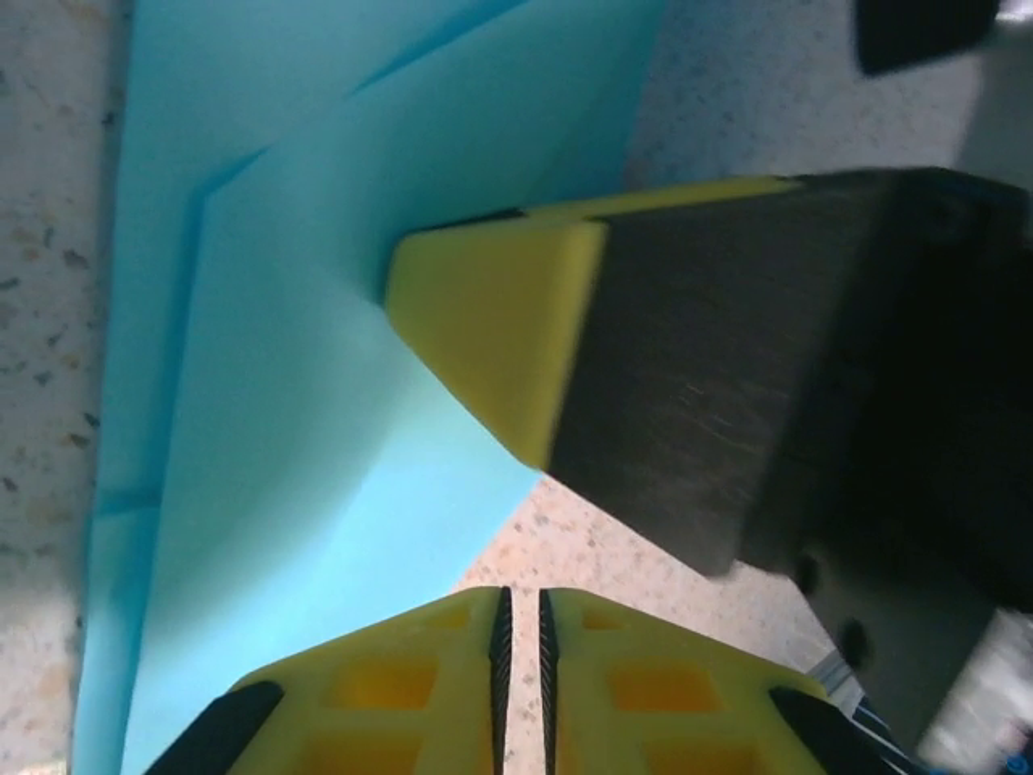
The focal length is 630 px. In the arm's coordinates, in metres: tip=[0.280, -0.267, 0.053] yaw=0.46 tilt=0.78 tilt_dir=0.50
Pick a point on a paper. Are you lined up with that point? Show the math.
Paper: at (331, 491)
Going straight down, the gripper lands at: (372, 498)
Gap right in the image ≈ -0.008 m
Gap up in the image ≈ 0.005 m
Image right, in the arm's axes = (cos(yaw), sin(yaw)) = (cos(0.46), sin(0.46)) = (0.896, 0.444)
Image up, in the arm's axes = (-sin(yaw), cos(yaw)) = (-0.444, 0.896)
Move = gap right × image right + gap up × image up = -0.008 × (0.896, 0.444) + 0.005 × (-0.444, 0.896) = (-0.009, 0.001) m
Target = tip + move = (0.280, -0.267) + (-0.009, 0.001) = (0.271, -0.266) m
Distance to move = √((-0.009)² + 0.001²) = 0.009 m
Lined up (within 0.02 m)? 0.009 < 0.02, so yes
